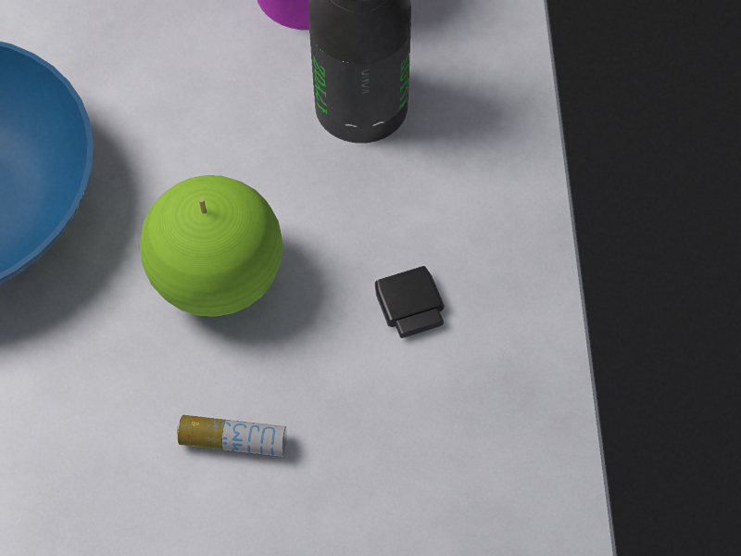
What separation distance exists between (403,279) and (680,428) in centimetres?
91.3

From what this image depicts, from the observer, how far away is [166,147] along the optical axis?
694 mm

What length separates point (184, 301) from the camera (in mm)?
608

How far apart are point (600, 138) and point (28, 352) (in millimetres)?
1157

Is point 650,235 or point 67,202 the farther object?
point 650,235

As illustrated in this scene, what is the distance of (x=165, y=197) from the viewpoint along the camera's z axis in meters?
0.612

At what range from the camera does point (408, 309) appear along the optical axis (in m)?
0.637

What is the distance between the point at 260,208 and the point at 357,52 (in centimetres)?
9.1

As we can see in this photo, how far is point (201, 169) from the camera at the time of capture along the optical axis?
0.687m

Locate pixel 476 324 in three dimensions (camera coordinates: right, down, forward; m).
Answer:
(0.053, 0.023, 0.641)

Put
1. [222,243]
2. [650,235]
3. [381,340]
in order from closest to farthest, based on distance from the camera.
[222,243] < [381,340] < [650,235]

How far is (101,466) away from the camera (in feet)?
1.989

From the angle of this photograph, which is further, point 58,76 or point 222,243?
point 58,76

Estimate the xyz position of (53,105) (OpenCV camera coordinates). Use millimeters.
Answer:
(-167, -91, 676)

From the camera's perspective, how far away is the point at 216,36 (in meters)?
0.731

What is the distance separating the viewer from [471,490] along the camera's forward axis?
0.600 m

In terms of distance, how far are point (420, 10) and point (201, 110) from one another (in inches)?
5.54
